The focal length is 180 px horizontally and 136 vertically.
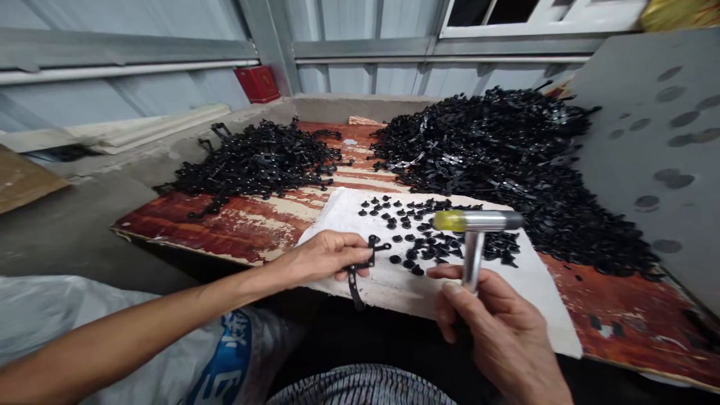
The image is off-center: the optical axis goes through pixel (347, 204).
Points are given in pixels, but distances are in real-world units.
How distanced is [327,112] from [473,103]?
1.762ft

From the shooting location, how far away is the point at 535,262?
24.6cm

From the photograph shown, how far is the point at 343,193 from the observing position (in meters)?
0.375

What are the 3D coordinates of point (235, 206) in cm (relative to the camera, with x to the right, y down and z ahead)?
(-24.6, 0.7, 38.3)

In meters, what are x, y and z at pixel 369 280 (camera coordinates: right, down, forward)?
(0.030, 0.139, 0.239)

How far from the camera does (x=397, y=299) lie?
8.93 inches

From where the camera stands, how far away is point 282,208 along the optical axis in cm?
37.3

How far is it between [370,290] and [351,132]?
2.335ft

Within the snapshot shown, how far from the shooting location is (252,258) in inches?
11.23

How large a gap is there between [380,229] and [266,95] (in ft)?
2.657

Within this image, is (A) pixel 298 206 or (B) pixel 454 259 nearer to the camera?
(B) pixel 454 259

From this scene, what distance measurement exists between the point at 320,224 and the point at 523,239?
0.327 m

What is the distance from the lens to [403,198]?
35.8 cm

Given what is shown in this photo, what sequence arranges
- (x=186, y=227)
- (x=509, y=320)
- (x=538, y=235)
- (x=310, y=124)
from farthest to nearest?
(x=310, y=124) > (x=186, y=227) > (x=538, y=235) > (x=509, y=320)

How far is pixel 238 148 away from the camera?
1.385 feet

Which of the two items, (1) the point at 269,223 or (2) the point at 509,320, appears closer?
(2) the point at 509,320

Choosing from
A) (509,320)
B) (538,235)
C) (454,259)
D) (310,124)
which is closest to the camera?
(509,320)

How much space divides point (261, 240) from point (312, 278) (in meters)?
0.187

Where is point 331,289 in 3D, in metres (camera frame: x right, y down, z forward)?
(-0.023, 0.160, 0.245)

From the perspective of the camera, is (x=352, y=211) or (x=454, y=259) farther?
(x=352, y=211)

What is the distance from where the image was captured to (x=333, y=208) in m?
0.347

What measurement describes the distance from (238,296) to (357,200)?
0.261 metres

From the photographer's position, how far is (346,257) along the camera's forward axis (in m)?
0.189
